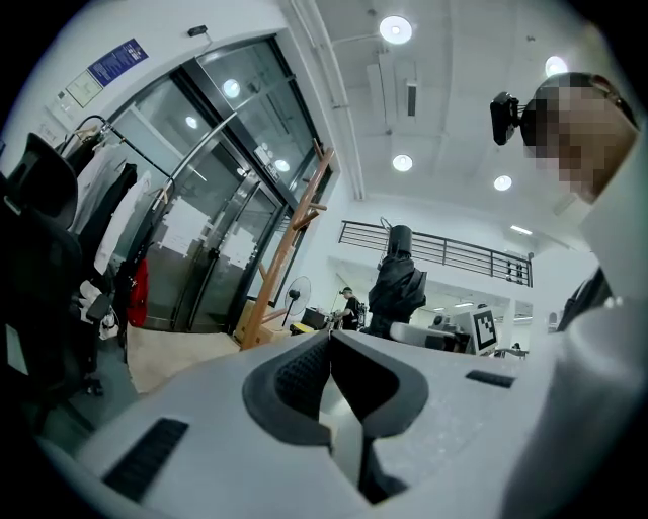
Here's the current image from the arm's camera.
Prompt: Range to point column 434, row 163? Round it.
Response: About 3.1 metres from the camera.

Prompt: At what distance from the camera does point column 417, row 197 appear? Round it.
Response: 4.2 metres from the camera.

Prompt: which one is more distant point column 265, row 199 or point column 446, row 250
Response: Point column 446, row 250, by depth.

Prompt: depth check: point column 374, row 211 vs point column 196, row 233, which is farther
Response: I'd go with point column 374, row 211.

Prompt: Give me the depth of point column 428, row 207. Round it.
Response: About 4.0 metres.

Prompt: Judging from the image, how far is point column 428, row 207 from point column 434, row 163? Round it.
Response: It comes to 1.3 metres.

